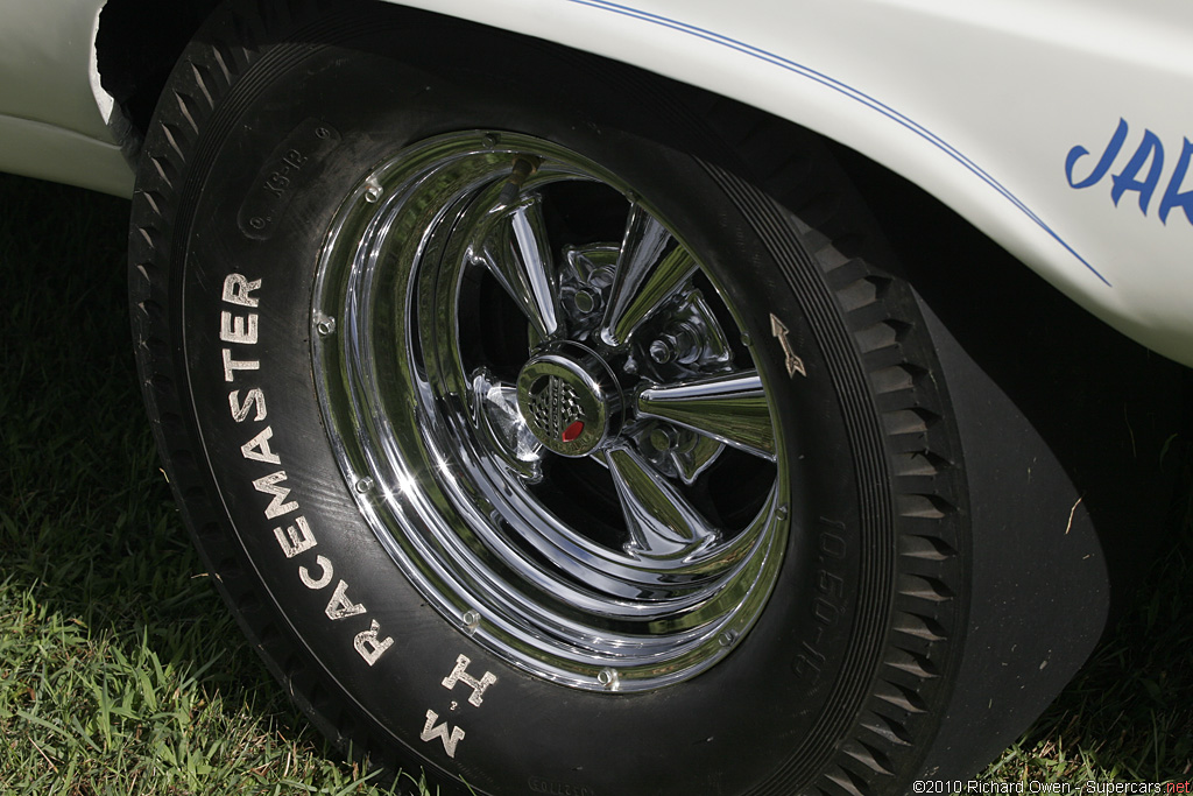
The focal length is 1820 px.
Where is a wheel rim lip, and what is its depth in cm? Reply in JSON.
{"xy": [464, 533], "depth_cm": 133.6}
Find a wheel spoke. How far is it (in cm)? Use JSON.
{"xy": [528, 265], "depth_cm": 129.4}
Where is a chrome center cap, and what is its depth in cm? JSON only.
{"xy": [567, 399], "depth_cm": 125.7}
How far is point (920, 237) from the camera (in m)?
0.992
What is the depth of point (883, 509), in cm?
101.8
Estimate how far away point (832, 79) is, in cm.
94.2
